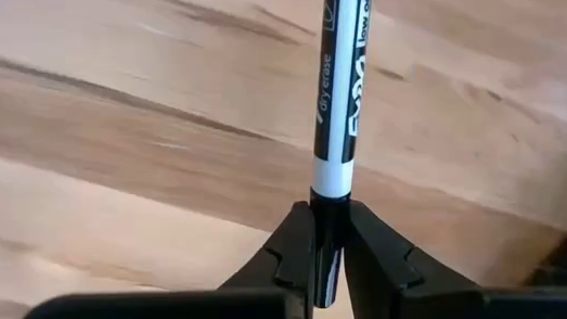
[request] The spot at x=375, y=51 is how far from the camera, in centimetres? Leave out the unit.
[reply] 11.9
[request] Work out how far the spot at x=481, y=126 is from the camera's viewpoint. Measure in centimetres. Leave out the unit.
[reply] 13.1
[request] Which is nearer in depth, the spot at x=480, y=199 or the spot at x=537, y=10?
[reply] spot at x=537, y=10
[request] Would you say the spot at x=259, y=111 lies more than 5.8 cm from where the camera is? (Y/N)
[reply] Y
[request] How far is the spot at x=127, y=144 from me, looking through this camera, in centimetres? Leave out the unit.
[reply] 14.0
[request] What is the distance between the camera and the spot at x=35, y=200, in centimetres? Leave out the unit.
[reply] 15.5
